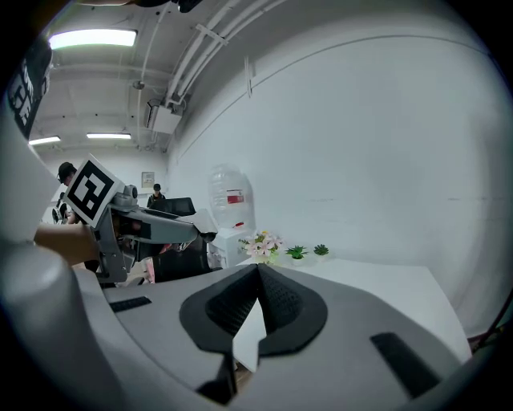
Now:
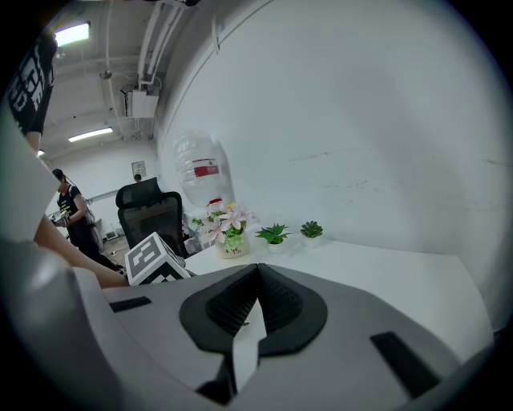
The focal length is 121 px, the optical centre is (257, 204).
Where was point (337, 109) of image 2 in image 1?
[342, 170]
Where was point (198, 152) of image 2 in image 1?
[230, 183]
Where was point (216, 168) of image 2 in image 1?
[242, 197]
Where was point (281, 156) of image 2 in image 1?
[300, 197]
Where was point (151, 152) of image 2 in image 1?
[162, 165]
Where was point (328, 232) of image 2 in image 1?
[332, 253]
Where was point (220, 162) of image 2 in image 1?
[245, 192]
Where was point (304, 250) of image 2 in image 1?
[316, 264]
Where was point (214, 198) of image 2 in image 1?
[239, 222]
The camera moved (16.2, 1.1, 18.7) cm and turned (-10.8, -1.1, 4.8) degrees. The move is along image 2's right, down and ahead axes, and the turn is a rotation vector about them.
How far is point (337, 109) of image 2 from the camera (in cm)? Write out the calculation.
Match in image 1: (342, 170)
Lens distortion: too large to triangulate
Estimated depth ~ 30.1 cm
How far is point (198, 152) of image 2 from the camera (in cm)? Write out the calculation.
Match in image 1: (230, 183)
Lens distortion: too large to triangulate
Estimated depth ~ 66.5 cm
